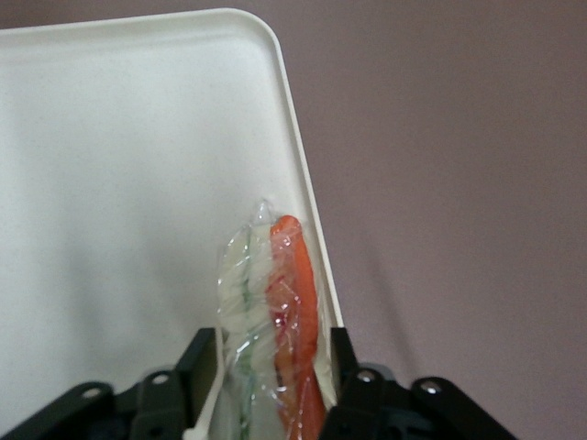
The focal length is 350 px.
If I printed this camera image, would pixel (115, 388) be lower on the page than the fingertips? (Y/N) Y.
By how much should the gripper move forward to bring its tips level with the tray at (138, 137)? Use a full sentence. The tray at (138, 137) lies ahead of the gripper tips, along the gripper axis, by 0.079 metres.
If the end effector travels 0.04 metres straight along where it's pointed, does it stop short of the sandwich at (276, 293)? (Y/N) N
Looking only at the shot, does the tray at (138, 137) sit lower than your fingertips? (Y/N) N.
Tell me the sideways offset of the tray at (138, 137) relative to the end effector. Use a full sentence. Relative to the jaws, the side-to-side position of the tray at (138, 137) is 0.091 metres left.
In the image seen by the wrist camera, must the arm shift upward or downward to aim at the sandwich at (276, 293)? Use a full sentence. Aiming the end effector at the sandwich at (276, 293) requires, in the camera image, a move up.
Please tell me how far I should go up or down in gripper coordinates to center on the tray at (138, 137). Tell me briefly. It's 0.096 metres up in the gripper's frame.
